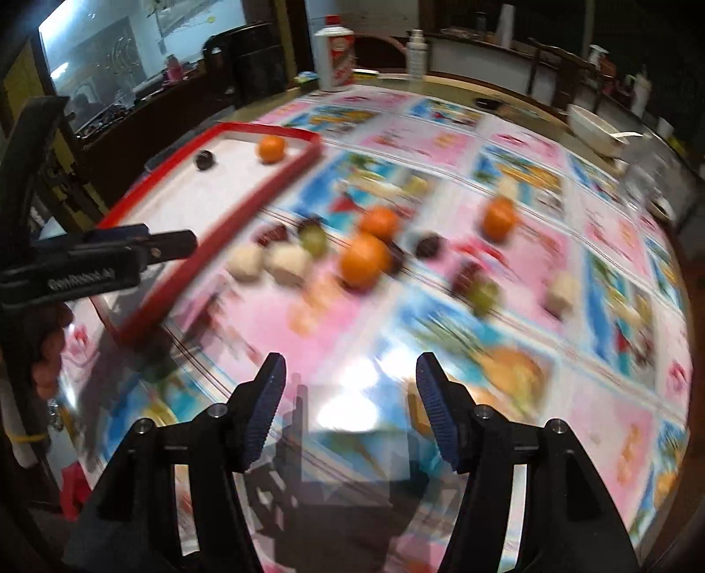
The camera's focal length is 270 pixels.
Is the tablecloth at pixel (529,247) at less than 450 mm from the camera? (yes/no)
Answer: Yes
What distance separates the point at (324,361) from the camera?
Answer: 168 mm
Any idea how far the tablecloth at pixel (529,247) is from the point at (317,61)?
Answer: 535 mm
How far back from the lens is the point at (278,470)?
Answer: 131 mm
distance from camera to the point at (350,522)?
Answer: 112 mm
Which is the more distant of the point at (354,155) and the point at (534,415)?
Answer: The point at (354,155)
